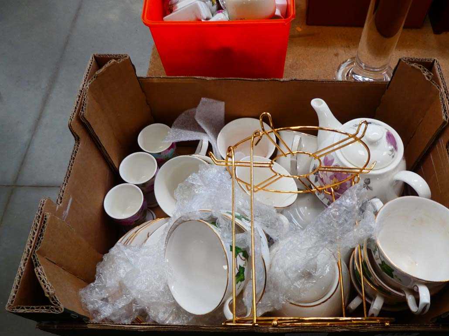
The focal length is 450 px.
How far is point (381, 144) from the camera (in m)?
0.531
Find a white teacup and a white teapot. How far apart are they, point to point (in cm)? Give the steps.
White teacup: pixel (419, 247), depth: about 53.7 cm
White teapot: pixel (358, 156), depth: about 52.9 cm
Offset in the image plane: about 12.9 cm
Depth offset = 53.7 - 52.9 = 0.8 cm
Straight-line distance = sqrt(offset in the image plane^2 + depth offset^2) = sqrt(12.9^2 + 0.8^2) = 12.9 cm
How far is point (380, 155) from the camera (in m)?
0.530
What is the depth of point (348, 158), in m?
0.532
